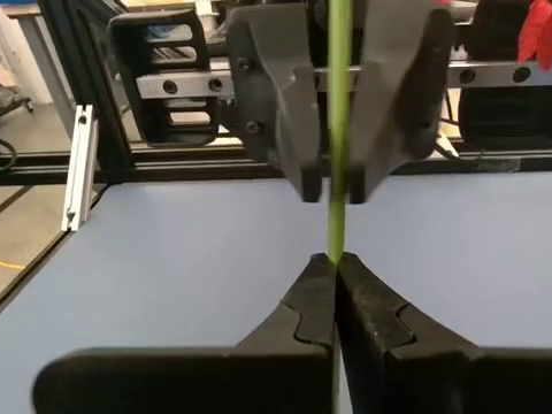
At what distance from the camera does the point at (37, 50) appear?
The camera sees the point at (37, 50) at a depth of 219.6 cm.

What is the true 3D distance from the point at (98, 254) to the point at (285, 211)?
The direct distance between the point at (98, 254) and the point at (285, 211) works out to 19.6 cm.

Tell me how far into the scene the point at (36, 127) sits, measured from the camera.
The point at (36, 127) lies at roughly 316.4 cm from the camera.

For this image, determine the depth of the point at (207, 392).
The camera sees the point at (207, 392) at a depth of 3.5 cm.

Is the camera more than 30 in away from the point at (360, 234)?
no

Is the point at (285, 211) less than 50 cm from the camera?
yes

